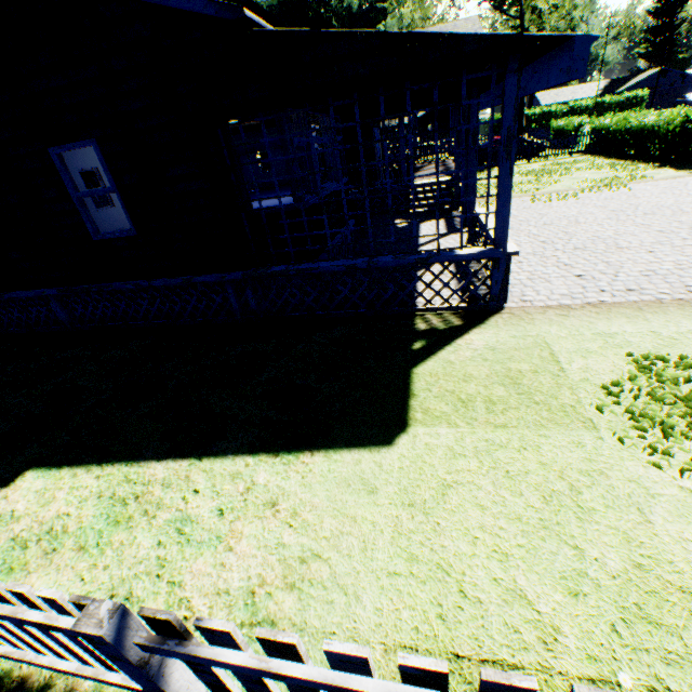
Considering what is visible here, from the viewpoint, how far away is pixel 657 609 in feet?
7.35

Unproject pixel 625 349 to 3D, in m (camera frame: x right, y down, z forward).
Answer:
(3.70, 0.05, 4.57)

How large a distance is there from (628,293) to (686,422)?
3.23 metres

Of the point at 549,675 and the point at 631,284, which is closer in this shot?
the point at 549,675

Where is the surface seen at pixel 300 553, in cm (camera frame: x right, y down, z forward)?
(-39, 174, 290)

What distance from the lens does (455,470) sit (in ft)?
11.0

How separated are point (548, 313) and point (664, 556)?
3949mm

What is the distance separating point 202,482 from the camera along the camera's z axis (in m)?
3.70

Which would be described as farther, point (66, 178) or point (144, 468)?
point (66, 178)

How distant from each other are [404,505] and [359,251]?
8596 millimetres

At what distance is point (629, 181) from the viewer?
1336 cm

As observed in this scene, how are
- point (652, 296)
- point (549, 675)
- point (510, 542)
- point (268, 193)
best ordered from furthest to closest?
1. point (268, 193)
2. point (652, 296)
3. point (510, 542)
4. point (549, 675)

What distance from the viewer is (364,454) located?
3.71 metres

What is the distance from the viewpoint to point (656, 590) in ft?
7.63

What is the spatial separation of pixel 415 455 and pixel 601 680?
76.1 inches

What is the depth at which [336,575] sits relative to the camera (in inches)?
106

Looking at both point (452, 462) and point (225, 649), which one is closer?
point (225, 649)

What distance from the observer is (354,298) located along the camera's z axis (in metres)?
6.52

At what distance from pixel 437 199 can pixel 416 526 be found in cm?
458

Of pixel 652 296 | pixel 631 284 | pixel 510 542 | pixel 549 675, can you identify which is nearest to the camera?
pixel 549 675

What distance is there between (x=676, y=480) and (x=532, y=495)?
1.19 meters

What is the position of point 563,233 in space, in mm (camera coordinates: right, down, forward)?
(5770, -2993, 9164)

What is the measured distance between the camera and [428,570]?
264 cm
